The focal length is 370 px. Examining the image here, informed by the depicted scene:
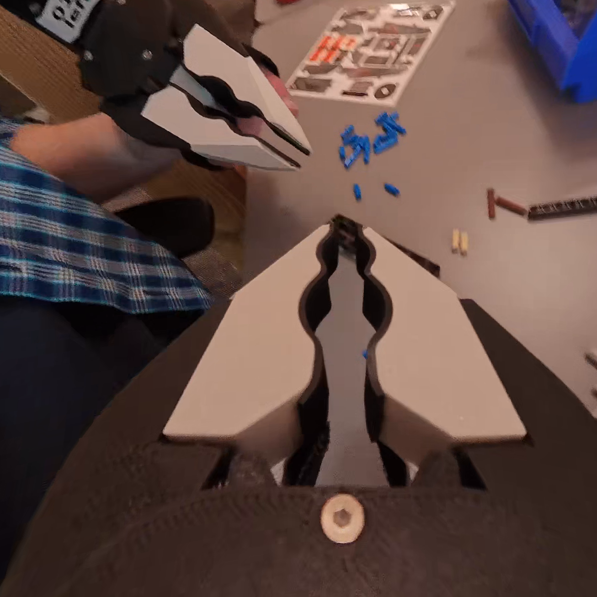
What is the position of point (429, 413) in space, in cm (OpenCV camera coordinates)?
(2.5, 2.1, 6.7)

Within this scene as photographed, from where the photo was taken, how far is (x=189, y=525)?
54 millimetres

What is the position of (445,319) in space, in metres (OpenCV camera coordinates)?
(0.036, 0.005, 0.085)

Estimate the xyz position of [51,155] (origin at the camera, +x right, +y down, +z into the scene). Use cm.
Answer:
(-19.9, -12.1, 32.5)

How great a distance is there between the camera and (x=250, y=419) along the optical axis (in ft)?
0.229

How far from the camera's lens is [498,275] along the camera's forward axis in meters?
0.239

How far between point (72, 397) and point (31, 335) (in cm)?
4.6

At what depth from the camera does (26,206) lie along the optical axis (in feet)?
0.960

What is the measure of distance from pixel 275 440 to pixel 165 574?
2.5 centimetres

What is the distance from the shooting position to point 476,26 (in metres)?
0.334

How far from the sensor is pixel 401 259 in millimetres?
106

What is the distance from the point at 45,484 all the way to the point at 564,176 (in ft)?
1.201

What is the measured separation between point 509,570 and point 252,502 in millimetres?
34

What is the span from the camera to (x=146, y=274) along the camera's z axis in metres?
0.325

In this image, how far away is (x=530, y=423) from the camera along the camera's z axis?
2.48 inches

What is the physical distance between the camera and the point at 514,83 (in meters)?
0.290
